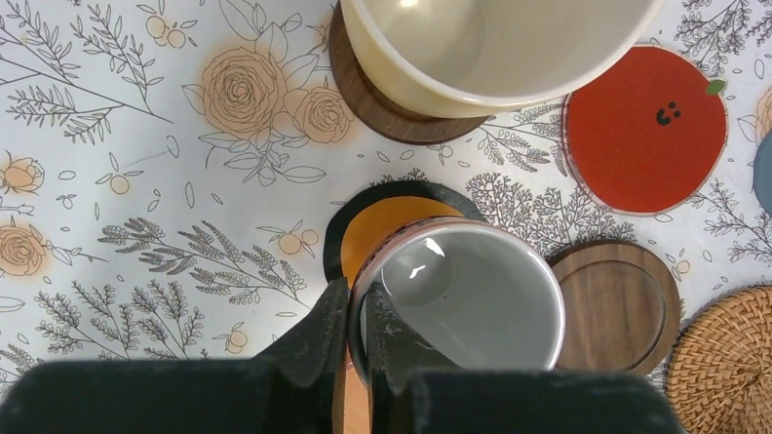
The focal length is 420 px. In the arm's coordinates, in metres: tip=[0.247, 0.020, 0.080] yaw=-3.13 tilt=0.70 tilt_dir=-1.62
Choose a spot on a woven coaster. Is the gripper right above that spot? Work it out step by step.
Woven coaster: at (720, 370)
Going straight down, the gripper lands at: (351, 252)
Offset right in the picture ≈ 0.210 m
Offset up in the picture ≈ -0.068 m
Picture right, in the arm's axes = (cos(yaw), sin(yaw)) = (cos(-3.13), sin(-3.13)) = (-1.000, -0.012)
Picture up, in the arm's axes = (-sin(yaw), cos(yaw)) = (0.012, -1.000)
Move = offset right × picture right + offset up × picture up = 0.210 × (-1.000, -0.012) + (-0.068) × (0.012, -1.000) = (-0.211, 0.065) m
Target = tip + move = (0.247, 0.020) + (-0.211, 0.065) = (0.036, 0.085) m
Distance to move = √((-0.211)² + 0.065²) = 0.221 m
Lined up (within 0.02 m)? 0.221 ≥ 0.02, so no
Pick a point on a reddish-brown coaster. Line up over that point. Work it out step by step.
Reddish-brown coaster: at (645, 121)
Going straight down, the gripper lands at: (351, 252)
Offset right in the picture ≈ 0.148 m
Offset up in the picture ≈ 0.067 m
Picture right, in the arm's axes = (cos(yaw), sin(yaw)) = (cos(-3.13), sin(-3.13)) = (-1.000, -0.012)
Picture up, in the arm's axes = (-sin(yaw), cos(yaw)) = (0.012, -1.000)
Move = offset right × picture right + offset up × picture up = 0.148 × (-1.000, -0.012) + 0.067 × (0.012, -1.000) = (-0.147, -0.069) m
Target = tip + move = (0.247, 0.020) + (-0.147, -0.069) = (0.100, -0.049) m
Distance to move = √((-0.147)² + (-0.069)²) = 0.162 m
Lined up already (within 0.02 m)? 0.162 ≥ 0.02, so no
